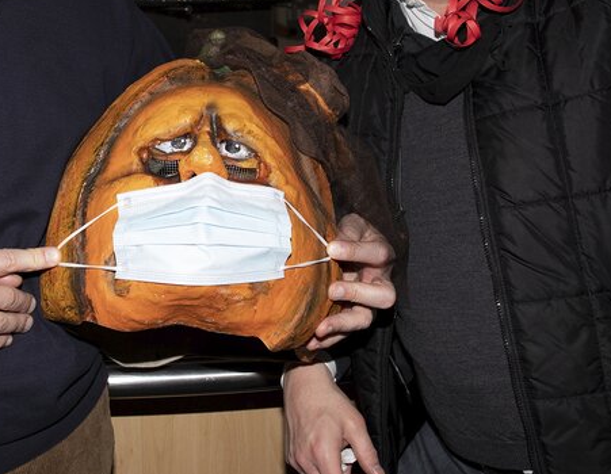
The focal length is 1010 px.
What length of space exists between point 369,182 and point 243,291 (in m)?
0.43

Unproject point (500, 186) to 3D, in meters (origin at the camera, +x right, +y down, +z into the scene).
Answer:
(0.33, -0.09, 1.75)

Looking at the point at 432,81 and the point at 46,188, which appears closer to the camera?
the point at 46,188

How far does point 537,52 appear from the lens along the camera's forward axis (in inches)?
69.6

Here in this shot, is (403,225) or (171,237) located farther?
(403,225)

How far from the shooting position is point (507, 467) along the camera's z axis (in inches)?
73.9

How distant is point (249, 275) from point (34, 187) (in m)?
0.45

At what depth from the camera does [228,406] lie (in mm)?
2264

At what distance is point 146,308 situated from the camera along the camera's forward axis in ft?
4.13

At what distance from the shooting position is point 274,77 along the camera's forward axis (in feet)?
4.88

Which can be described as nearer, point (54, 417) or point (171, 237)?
point (171, 237)

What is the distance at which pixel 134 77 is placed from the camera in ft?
5.73

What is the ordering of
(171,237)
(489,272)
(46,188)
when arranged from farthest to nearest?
(489,272)
(46,188)
(171,237)

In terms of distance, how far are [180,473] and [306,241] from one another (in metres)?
1.16

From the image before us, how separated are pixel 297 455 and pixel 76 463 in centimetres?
43

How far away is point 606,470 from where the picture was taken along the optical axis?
5.79ft

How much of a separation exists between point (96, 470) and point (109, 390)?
310mm

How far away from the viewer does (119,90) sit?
1.69 m

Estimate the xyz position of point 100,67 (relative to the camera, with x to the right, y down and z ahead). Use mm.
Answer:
(-337, -280, 1633)

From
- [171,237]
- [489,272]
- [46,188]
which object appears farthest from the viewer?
[489,272]

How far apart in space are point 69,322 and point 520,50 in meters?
0.92

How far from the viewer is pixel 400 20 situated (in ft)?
6.24

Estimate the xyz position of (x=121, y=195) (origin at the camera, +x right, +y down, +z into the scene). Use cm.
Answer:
(-23, -5, 124)
